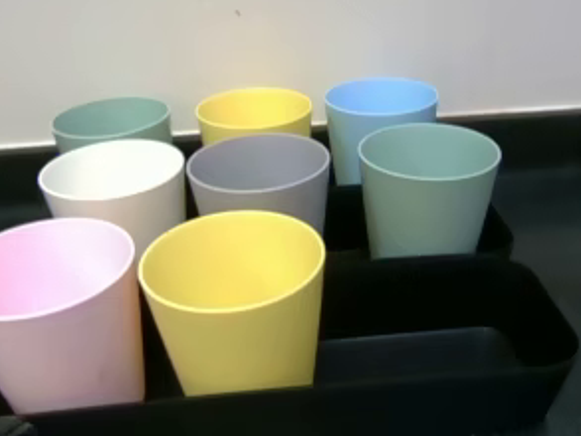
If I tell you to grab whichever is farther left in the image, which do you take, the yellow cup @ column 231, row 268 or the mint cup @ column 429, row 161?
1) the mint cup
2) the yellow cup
2)
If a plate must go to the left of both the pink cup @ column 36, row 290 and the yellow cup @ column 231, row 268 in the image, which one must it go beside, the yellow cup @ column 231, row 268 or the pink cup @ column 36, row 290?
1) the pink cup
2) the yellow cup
1)
